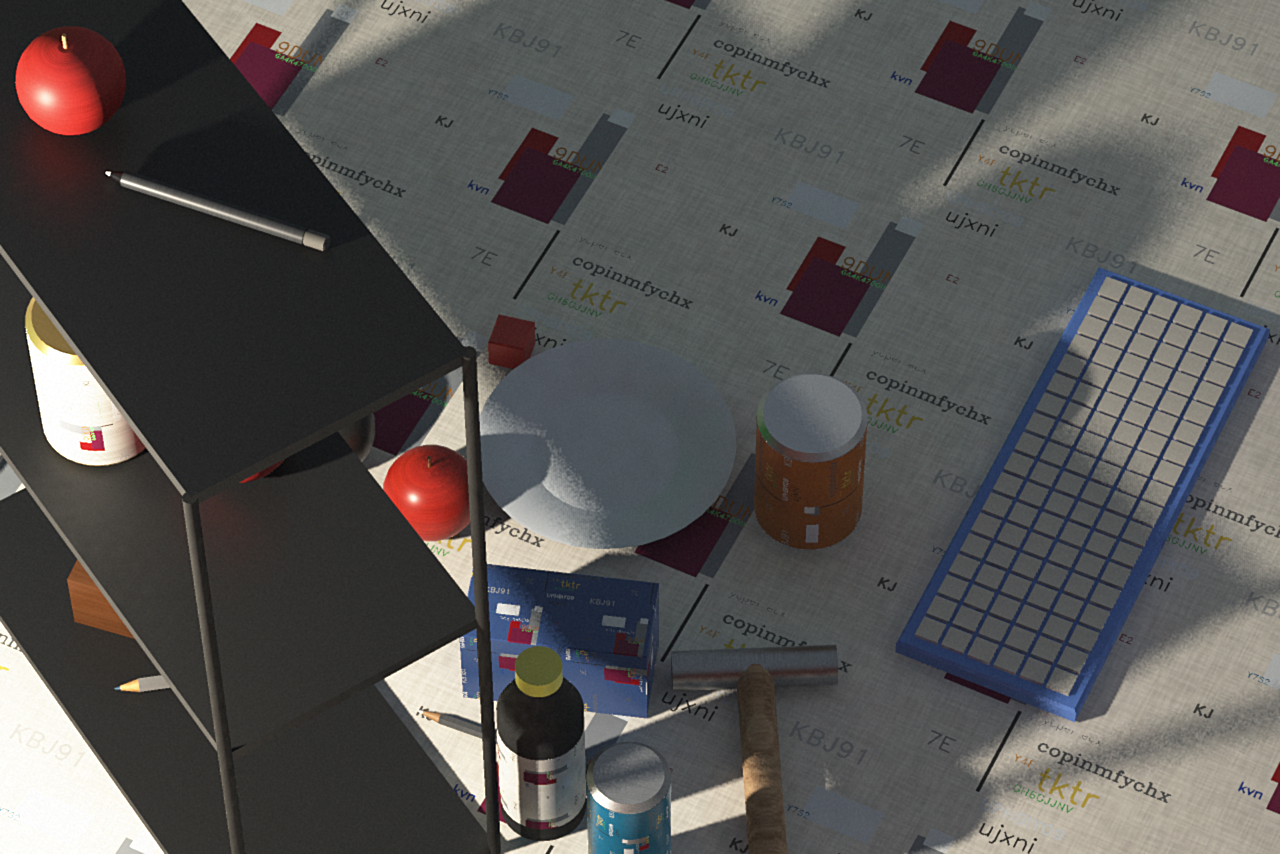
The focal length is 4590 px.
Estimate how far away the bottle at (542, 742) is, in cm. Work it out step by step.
Actual size ≈ 5.5 cm
Opposite edges: (498, 745), (584, 741)
Apparent size = √((584 − 498)² + (745 − 741)²) = 86 px
Distance from the camera = focal length × actual size / apparent size = 4590 × 5.5 / 86 = 293.5 cm
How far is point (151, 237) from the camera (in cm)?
261.4
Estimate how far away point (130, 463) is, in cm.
284.2
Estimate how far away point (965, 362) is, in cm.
322.9
